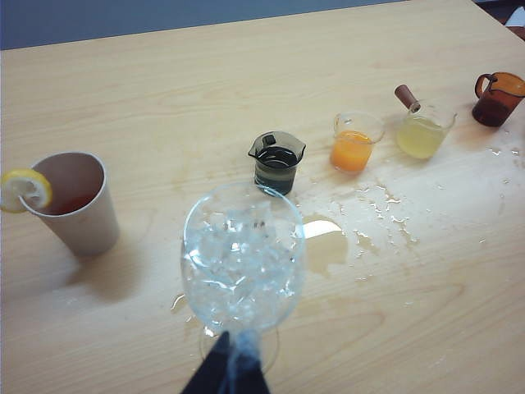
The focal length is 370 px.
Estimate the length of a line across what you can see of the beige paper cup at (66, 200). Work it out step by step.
True size ~ 10.6 cm
Edge pixels: (56, 153), (79, 255)
Apparent size = sqrt((79 - 56)**2 + (255 - 153)**2) = 105 px
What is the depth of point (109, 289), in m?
0.377
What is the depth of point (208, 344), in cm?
35.2
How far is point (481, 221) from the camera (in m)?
0.466
